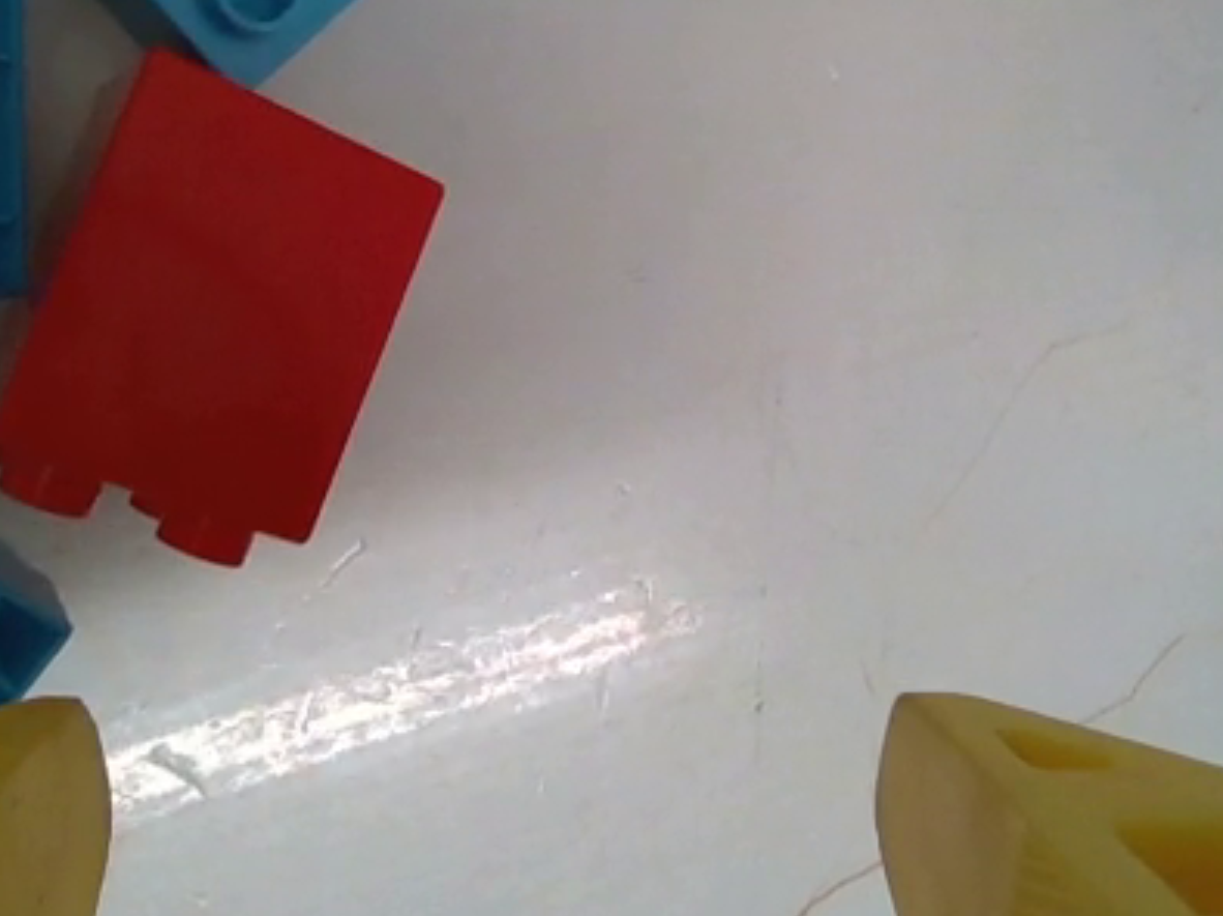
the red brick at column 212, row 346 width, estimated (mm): 32
